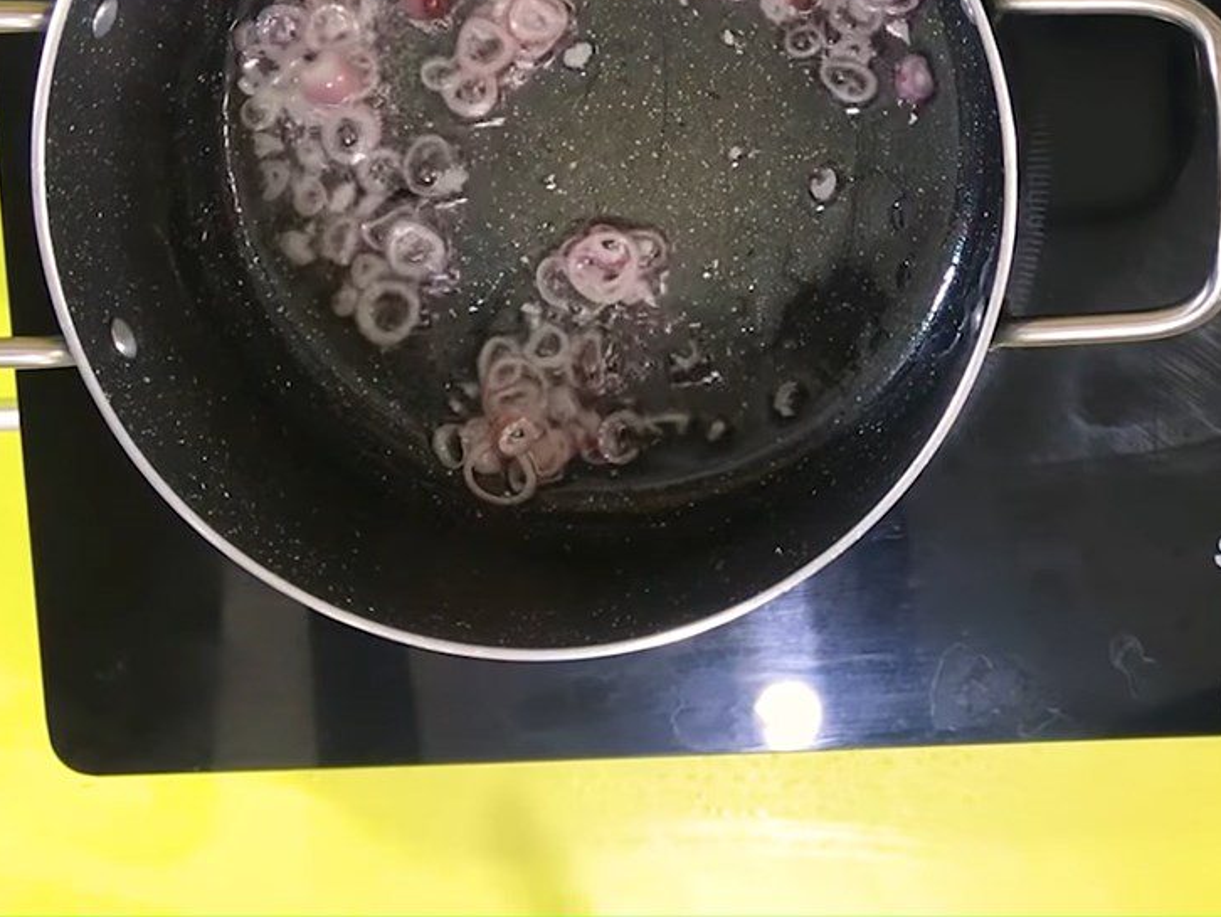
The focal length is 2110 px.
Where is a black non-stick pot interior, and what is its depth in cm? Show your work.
Location: (644, 162)
Opposite edges: (66, 27), (934, 431)
Apparent size = sqrt((934 - 66)^2 + (431 - 27)^2) = 957 px
Actual size: about 25.0 cm
Distance = focal length * actual size / apparent size = 2110 * 25.0 / 957 = 55.1 cm
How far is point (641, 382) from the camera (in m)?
0.57
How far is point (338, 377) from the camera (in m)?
0.57
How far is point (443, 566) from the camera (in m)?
0.55
